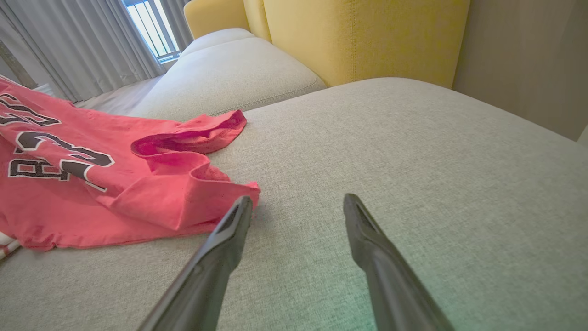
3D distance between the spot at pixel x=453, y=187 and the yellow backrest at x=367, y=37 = 0.427 m
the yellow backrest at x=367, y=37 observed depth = 0.464 m
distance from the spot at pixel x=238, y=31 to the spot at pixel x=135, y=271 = 2.086 m
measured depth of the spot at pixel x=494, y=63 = 0.475 m
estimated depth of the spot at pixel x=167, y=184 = 0.174 m
